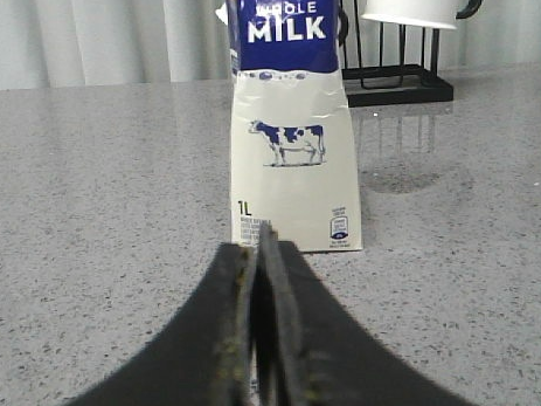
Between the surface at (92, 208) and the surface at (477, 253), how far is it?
25.5 cm
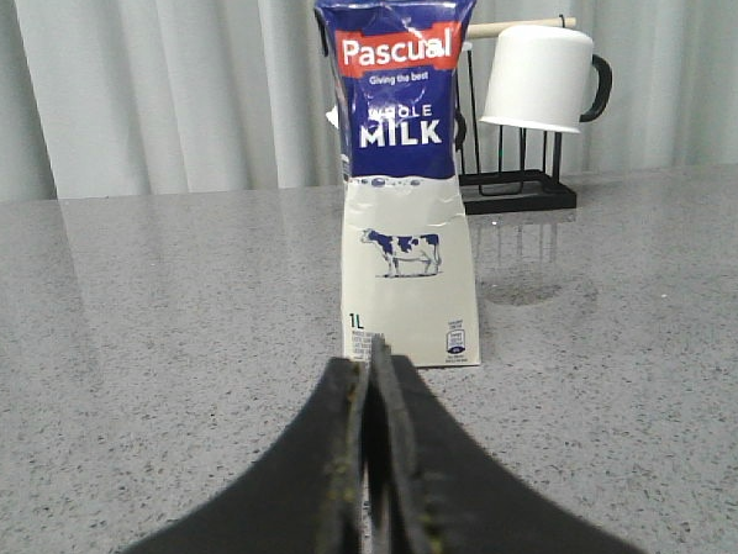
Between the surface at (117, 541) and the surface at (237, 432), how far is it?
7.1 cm
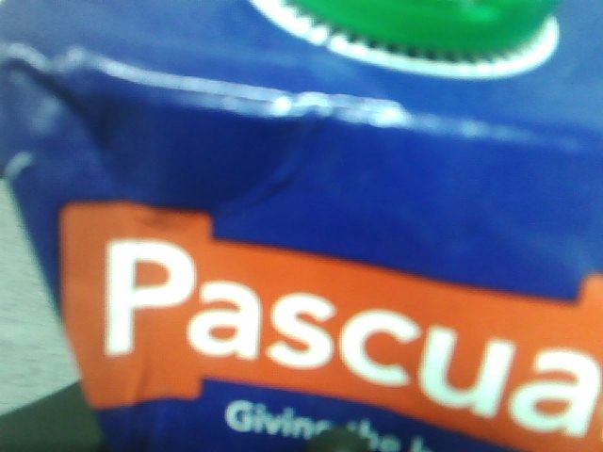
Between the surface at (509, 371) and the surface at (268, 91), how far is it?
2.7 cm
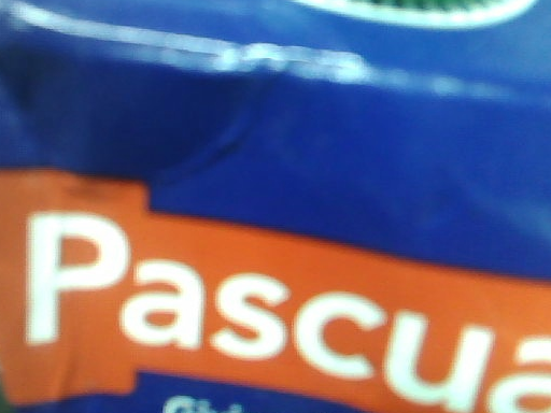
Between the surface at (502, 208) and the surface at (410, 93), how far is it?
0.9 cm
